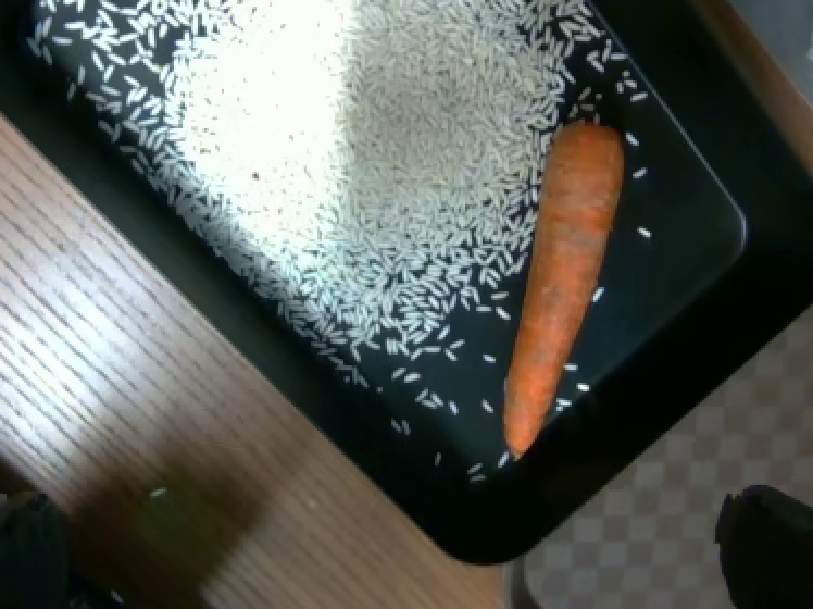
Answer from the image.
From the fingertips, the distance to the carrot located at 583,181 comes to 181 millimeters.
The distance from the camera to the black tray located at 714,283 is 291 millimeters.
To be in line with the black tray located at 714,283, the fingertips should slide 135 millimeters right.
